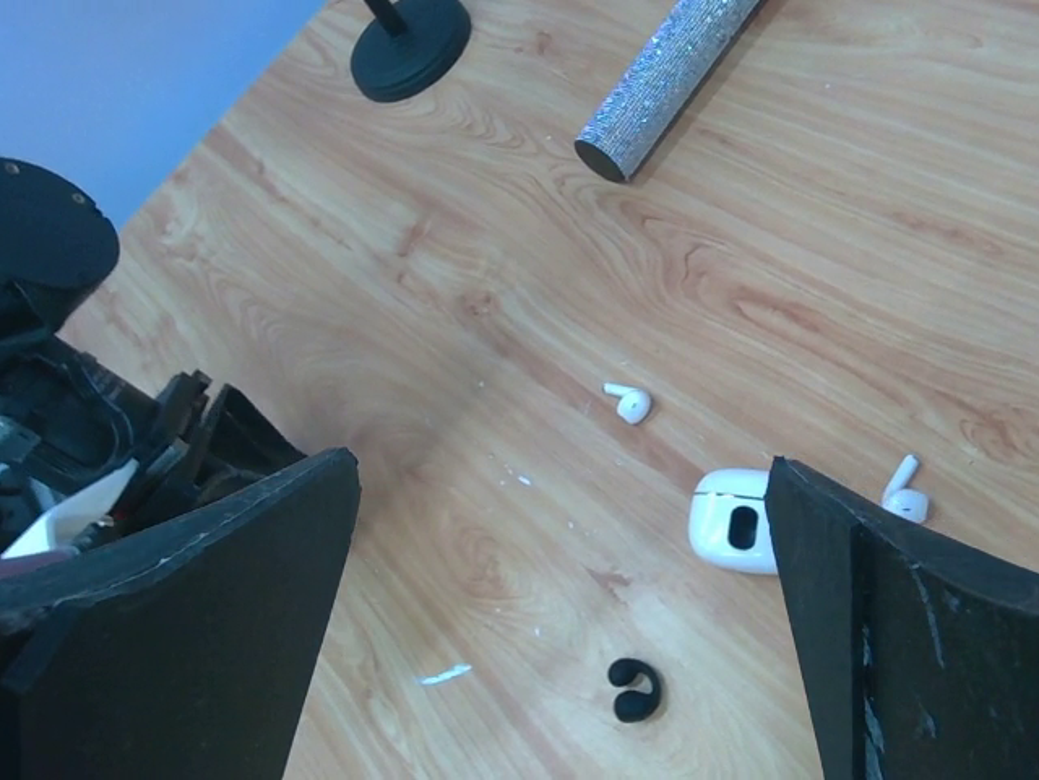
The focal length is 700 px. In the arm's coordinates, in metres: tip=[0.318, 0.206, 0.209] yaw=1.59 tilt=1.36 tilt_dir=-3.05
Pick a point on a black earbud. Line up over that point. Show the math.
Black earbud: pixel (635, 706)
Going straight down, the gripper lands at: (731, 611)
Gap right in the picture ≈ -0.044 m
Gap up in the picture ≈ -0.038 m
Picture right, in the arm's axes = (cos(yaw), sin(yaw)) = (cos(1.59), sin(1.59)) = (-0.019, 1.000)
Picture up, in the arm's axes = (-sin(yaw), cos(yaw)) = (-1.000, -0.019)
Move = gap right × picture right + gap up × picture up = -0.044 × (-0.019, 1.000) + (-0.038) × (-1.000, -0.019) = (0.039, -0.043) m
Target = tip + move = (0.318, 0.206) + (0.039, -0.043) = (0.357, 0.163) m
Distance to move = √(0.039² + (-0.043)²) = 0.058 m
Already lined up (within 0.02 m)? 0.058 ≥ 0.02, so no
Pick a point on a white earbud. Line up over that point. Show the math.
White earbud: pixel (635, 398)
Going straight down, the gripper lands at: (731, 611)
Gap right in the picture ≈ -0.037 m
Gap up in the picture ≈ 0.106 m
Picture right, in the arm's axes = (cos(yaw), sin(yaw)) = (cos(1.59), sin(1.59)) = (-0.019, 1.000)
Picture up, in the arm's axes = (-sin(yaw), cos(yaw)) = (-1.000, -0.019)
Move = gap right × picture right + gap up × picture up = -0.037 × (-0.019, 1.000) + 0.106 × (-1.000, -0.019) = (-0.105, -0.039) m
Target = tip + move = (0.318, 0.206) + (-0.105, -0.039) = (0.213, 0.167) m
Distance to move = √((-0.105)² + (-0.039)²) = 0.112 m
Already lined up (within 0.02 m)? 0.112 ≥ 0.02, so no
